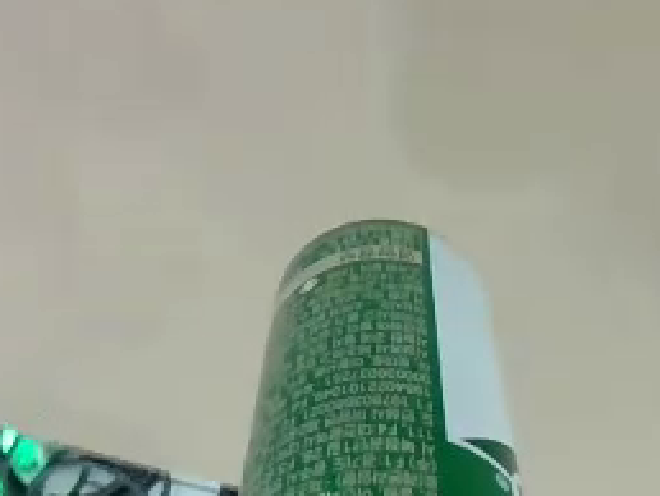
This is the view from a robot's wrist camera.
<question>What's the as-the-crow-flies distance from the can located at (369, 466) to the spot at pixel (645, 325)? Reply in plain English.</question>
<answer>The segment joining the can located at (369, 466) and the spot at pixel (645, 325) has a length of 23.2 cm.</answer>
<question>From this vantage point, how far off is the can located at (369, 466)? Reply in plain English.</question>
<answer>The z-distance from the camera to the can located at (369, 466) is 12.7 cm.</answer>
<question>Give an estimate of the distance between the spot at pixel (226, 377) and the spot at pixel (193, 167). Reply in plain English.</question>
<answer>The estimated distance from the spot at pixel (193, 167) to the spot at pixel (226, 377) is 10.4 cm.</answer>
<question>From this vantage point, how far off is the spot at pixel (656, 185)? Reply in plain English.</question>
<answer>The distance between the lens and the spot at pixel (656, 185) is 29.6 cm.</answer>
